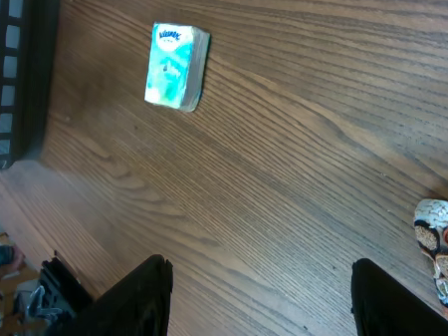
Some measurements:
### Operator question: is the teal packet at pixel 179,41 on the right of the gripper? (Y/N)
N

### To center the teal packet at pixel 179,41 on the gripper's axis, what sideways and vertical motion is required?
Shift 82 millimeters to the left and 44 millimeters up.

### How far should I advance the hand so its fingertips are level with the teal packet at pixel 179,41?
About 232 millimeters along the axis.

